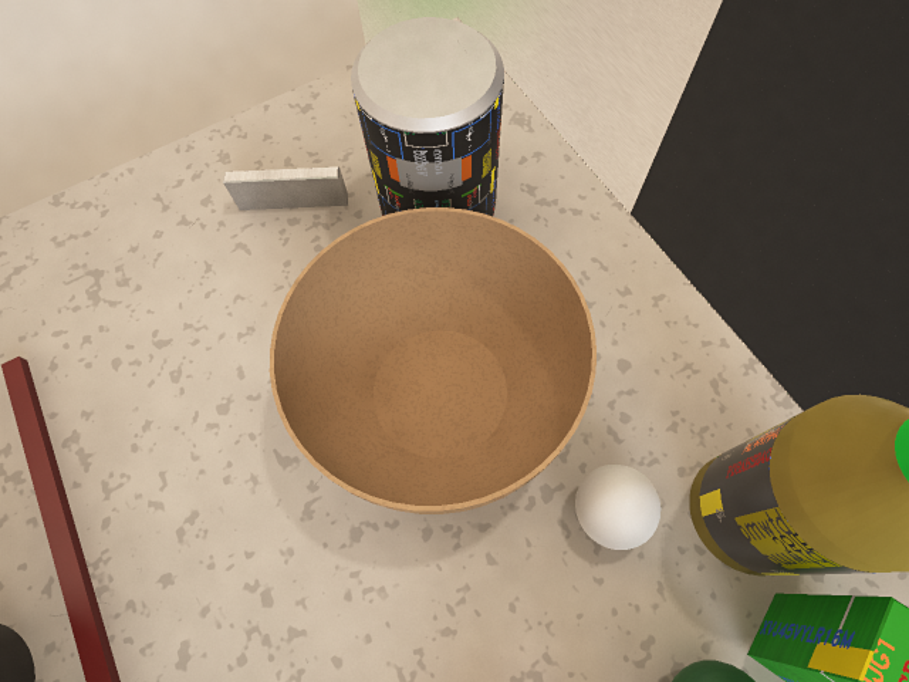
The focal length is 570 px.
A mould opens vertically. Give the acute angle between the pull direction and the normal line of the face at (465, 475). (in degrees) 46 deg
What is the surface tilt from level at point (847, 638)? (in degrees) 90 deg
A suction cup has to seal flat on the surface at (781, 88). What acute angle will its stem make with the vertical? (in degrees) 90 deg
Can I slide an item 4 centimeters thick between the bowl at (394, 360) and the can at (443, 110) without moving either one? no
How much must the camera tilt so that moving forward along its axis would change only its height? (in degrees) 23 deg
